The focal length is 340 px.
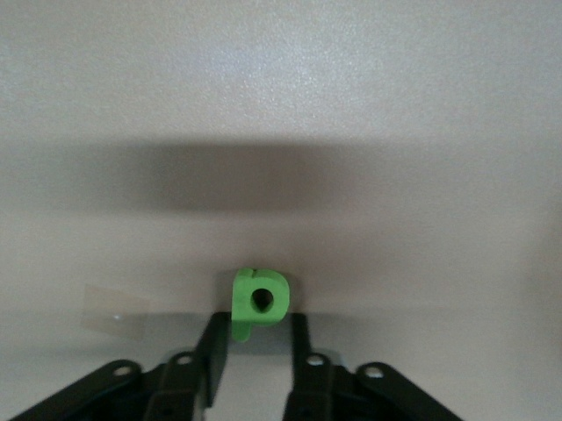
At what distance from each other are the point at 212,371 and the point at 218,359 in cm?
1.1

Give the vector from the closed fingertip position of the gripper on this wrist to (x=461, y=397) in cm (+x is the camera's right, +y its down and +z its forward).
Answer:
(9.9, 3.2, 0.2)

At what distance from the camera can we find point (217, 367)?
134 mm

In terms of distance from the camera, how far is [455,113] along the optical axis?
13.5 cm

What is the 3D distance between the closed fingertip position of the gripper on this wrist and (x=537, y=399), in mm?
140

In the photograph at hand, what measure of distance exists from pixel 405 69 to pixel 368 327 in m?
0.11

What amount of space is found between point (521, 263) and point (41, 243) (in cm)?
21.2

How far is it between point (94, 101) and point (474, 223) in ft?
0.54

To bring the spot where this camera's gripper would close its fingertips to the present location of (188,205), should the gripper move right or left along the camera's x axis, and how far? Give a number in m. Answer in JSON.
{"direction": "left", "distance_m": 0.029}

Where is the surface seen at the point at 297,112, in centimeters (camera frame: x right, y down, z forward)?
(0.6, -3.9, 13.5)

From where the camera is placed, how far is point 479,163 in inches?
5.48

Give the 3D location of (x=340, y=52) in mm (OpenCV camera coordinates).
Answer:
(22, -61, 129)

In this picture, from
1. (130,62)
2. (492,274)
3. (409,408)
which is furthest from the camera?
(492,274)

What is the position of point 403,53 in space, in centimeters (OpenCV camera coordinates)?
(4.6, -6.1, 12.9)

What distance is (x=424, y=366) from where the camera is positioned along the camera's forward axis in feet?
0.53

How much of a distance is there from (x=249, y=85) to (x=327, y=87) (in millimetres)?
30

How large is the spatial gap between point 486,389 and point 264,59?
18.4cm

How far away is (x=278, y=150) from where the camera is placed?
0.14 m

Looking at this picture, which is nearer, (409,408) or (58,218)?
(409,408)

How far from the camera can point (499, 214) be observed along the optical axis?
144 mm

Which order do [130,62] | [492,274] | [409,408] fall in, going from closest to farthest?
1. [409,408]
2. [130,62]
3. [492,274]

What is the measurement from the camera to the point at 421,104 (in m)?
0.13

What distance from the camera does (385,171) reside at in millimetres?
140

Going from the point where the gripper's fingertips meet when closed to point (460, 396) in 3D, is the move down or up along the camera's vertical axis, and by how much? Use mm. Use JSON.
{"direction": "down", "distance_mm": 31}

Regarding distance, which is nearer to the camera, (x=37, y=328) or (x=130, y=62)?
(x=130, y=62)

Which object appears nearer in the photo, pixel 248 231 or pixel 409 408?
pixel 409 408

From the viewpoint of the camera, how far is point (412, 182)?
0.463 ft
